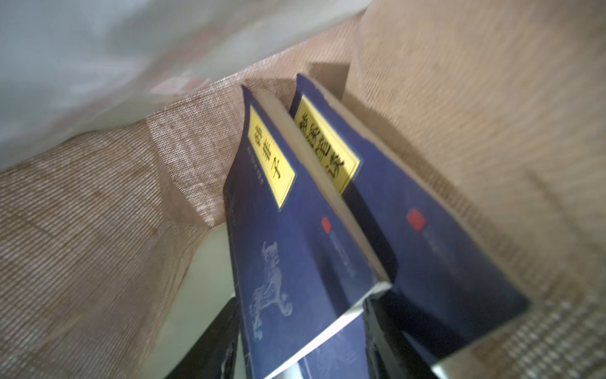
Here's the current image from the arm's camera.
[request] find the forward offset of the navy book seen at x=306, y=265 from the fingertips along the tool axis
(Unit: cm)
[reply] 2.5
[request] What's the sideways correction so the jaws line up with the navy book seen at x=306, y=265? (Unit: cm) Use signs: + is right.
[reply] 0.2
